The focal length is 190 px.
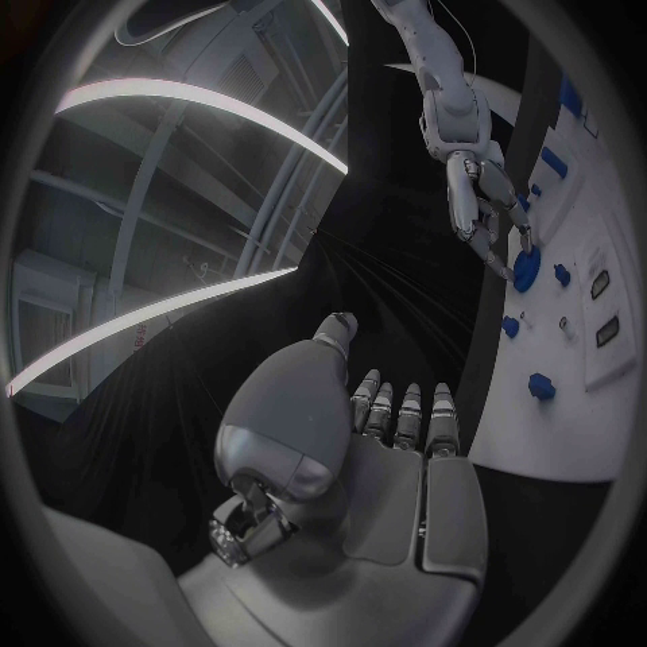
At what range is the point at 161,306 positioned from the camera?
1.17 metres

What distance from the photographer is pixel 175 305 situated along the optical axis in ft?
4.18

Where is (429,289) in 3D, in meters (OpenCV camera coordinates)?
(0.625, -0.172, 1.025)

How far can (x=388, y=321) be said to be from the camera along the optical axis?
3.304ft

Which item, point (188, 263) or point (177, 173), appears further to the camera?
point (188, 263)

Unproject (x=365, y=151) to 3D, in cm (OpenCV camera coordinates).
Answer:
(34.9, -122.8, 135.9)

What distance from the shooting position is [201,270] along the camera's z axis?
2213mm

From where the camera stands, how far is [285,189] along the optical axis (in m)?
2.52

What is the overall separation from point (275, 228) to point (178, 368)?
2354mm

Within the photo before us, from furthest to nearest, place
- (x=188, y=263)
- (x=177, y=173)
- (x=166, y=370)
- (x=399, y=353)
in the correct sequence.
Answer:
(x=188, y=263) > (x=177, y=173) > (x=399, y=353) > (x=166, y=370)

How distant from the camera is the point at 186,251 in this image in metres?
2.01

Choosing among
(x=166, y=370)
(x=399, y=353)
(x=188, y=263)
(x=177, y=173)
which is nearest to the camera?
(x=166, y=370)

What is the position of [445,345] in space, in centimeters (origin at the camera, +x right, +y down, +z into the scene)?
(63.8, 9.2, 87.8)

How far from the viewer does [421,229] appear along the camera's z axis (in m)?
1.14

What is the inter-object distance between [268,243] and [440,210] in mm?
2285

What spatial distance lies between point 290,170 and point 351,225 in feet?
5.90

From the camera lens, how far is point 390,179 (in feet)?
4.26

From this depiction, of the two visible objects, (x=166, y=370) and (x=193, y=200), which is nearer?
(x=166, y=370)

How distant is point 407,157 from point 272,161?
2.11m

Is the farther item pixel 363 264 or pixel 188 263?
pixel 188 263

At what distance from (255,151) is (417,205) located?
225.0cm

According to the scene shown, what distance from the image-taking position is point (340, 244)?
1.37 meters

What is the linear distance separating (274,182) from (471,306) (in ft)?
8.93
